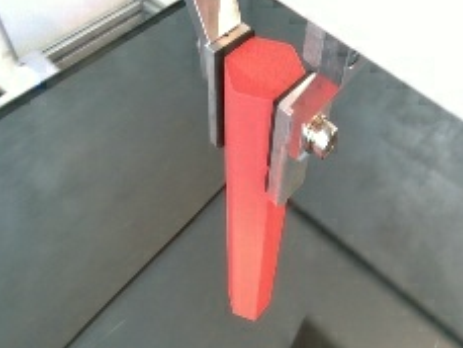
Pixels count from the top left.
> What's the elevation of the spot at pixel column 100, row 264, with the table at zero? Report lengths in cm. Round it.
4 cm
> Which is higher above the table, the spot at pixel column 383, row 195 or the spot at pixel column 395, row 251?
The spot at pixel column 383, row 195
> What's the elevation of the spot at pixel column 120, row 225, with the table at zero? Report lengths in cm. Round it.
5 cm
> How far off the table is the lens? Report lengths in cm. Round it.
38 cm
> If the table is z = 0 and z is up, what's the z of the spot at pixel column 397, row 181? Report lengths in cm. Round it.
8 cm
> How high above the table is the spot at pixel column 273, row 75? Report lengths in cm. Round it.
31 cm
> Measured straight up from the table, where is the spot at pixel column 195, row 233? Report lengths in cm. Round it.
0 cm
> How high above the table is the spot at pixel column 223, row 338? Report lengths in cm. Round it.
0 cm
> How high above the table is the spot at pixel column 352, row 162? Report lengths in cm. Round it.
7 cm
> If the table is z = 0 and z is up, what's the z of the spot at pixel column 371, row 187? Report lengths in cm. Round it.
6 cm
